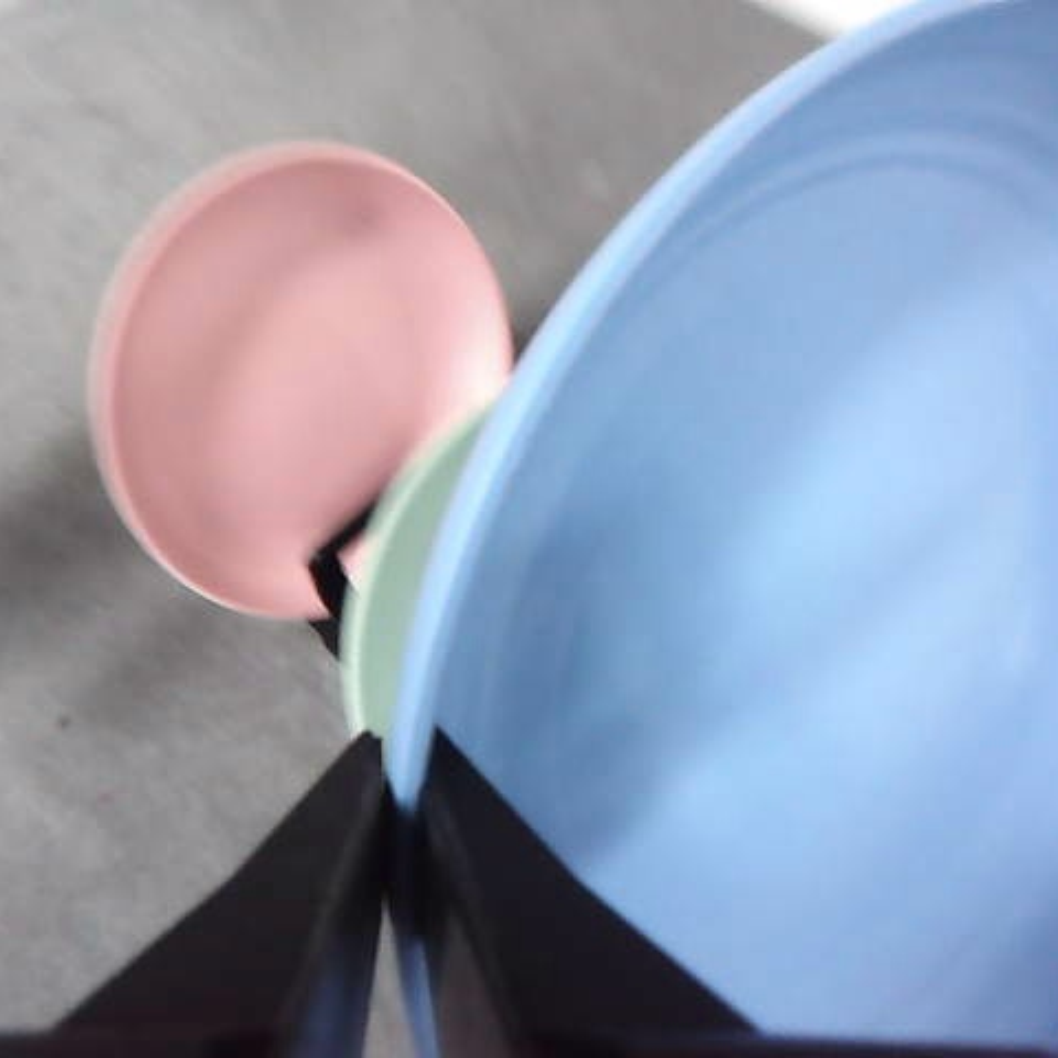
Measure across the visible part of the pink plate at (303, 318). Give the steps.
Actual size ≈ 18.8 cm
Edge pixels: (138, 540), (422, 183)
Apparent size = √((422 − 138)² + (540 − 183)²) = 456 px
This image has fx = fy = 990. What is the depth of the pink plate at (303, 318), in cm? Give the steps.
Distance from the camera = focal length × actual size / apparent size = 990 × 18.8 / 456 = 40.8 cm
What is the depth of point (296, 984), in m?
0.07
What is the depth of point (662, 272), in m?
0.13
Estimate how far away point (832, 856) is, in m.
0.18
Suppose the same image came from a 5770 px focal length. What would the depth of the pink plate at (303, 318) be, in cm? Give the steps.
Distance from the camera = focal length × actual size / apparent size = 5770 × 18.8 / 456 = 237.9 cm
